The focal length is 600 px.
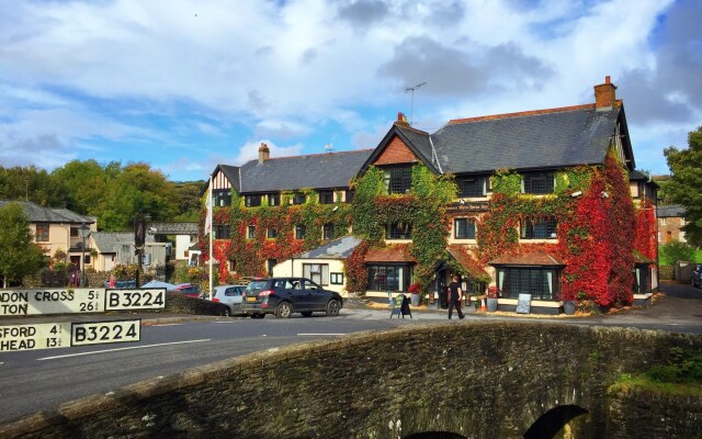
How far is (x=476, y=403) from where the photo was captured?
1442 cm

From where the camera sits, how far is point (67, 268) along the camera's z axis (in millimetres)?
56969

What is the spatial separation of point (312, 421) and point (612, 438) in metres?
12.5

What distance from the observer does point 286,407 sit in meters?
10.1

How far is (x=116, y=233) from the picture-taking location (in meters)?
70.3

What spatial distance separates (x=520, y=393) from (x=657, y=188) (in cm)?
3501

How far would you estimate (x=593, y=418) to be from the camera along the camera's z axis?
18578 millimetres

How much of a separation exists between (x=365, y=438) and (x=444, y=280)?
2566 cm

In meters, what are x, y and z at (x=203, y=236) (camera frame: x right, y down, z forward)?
(-12.94, 1.49, 53.06)

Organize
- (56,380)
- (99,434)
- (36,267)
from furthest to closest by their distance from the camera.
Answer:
1. (36,267)
2. (56,380)
3. (99,434)

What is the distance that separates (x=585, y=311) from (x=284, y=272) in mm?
19807

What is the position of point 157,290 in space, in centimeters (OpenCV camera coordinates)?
(-272, 99, 848)

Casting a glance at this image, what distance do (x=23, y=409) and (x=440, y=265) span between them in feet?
95.0

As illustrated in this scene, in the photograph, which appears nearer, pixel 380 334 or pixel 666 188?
pixel 380 334

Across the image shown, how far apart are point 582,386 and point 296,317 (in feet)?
40.6

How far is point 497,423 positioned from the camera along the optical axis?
15.1m

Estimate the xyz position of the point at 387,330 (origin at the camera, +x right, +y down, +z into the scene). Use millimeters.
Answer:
(760, 2302, 12508)

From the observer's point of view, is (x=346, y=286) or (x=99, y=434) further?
(x=346, y=286)

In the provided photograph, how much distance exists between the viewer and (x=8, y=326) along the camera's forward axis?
7.18 metres

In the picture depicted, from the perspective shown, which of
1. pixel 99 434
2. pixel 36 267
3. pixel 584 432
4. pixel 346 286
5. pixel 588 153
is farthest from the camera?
pixel 36 267

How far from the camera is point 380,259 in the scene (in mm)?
37844

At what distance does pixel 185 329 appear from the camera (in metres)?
19.6

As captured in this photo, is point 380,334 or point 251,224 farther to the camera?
point 251,224
